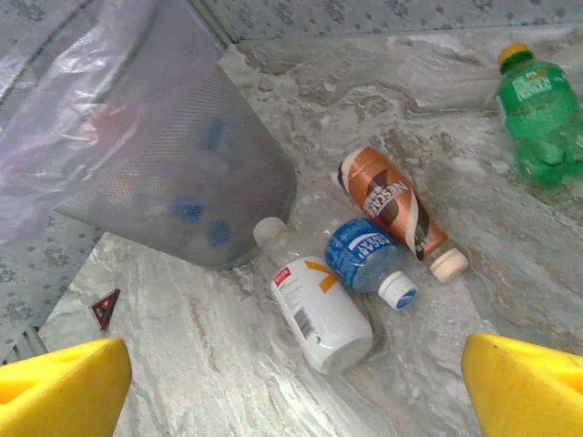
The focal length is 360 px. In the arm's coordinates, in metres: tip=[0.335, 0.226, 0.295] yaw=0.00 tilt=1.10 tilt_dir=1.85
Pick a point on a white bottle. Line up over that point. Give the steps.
White bottle: pixel (332, 332)
Where the gripper would land: (452, 418)
Gap right in the image ≈ -0.074 m
Gap up in the image ≈ 0.067 m
Image right, in the arm's axes = (cos(yaw), sin(yaw)) = (cos(0.00), sin(0.00)) = (1.000, 0.000)
Image up, in the arm's axes = (-sin(yaw), cos(yaw)) = (0.000, 1.000)
Move = gap right · image right + gap up · image up = -0.074 · (1.000, 0.000) + 0.067 · (0.000, 1.000) = (-0.074, 0.067) m
Target = tip + move = (0.335, 0.226) + (-0.074, 0.067) = (0.261, 0.293) m
Length of the move = √((-0.074)² + 0.067²) = 0.100 m
Lined up before the move (within 0.02 m)? 0.100 ≥ 0.02, so no
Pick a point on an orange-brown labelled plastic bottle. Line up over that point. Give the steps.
Orange-brown labelled plastic bottle: pixel (379, 188)
Where the gripper would land: (452, 418)
Gap right in the image ≈ -0.012 m
Gap up in the image ≈ 0.201 m
Image right, in the arm's axes = (cos(yaw), sin(yaw)) = (cos(0.00), sin(0.00)) = (1.000, 0.000)
Image up, in the arm's axes = (-sin(yaw), cos(yaw)) = (0.000, 1.000)
Move = gap right · image right + gap up · image up = -0.012 · (1.000, 0.000) + 0.201 · (0.000, 1.000) = (-0.012, 0.201) m
Target = tip + move = (0.335, 0.226) + (-0.012, 0.201) = (0.323, 0.427) m
Length of the move = √((-0.012)² + 0.201²) = 0.201 m
Lined up before the move (within 0.02 m)? 0.201 ≥ 0.02, so no
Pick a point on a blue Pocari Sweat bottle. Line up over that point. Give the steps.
Blue Pocari Sweat bottle: pixel (361, 252)
Where the gripper would land: (452, 418)
Gap right in the image ≈ -0.039 m
Gap up in the image ≈ 0.135 m
Image right, in the arm's axes = (cos(yaw), sin(yaw)) = (cos(0.00), sin(0.00)) = (1.000, 0.000)
Image up, in the arm's axes = (-sin(yaw), cos(yaw)) = (0.000, 1.000)
Move = gap right · image right + gap up · image up = -0.039 · (1.000, 0.000) + 0.135 · (0.000, 1.000) = (-0.039, 0.135) m
Target = tip + move = (0.335, 0.226) + (-0.039, 0.135) = (0.296, 0.361) m
Length of the move = √((-0.039)² + 0.135²) = 0.141 m
Lined up before the move (within 0.02 m)? 0.141 ≥ 0.02, so no
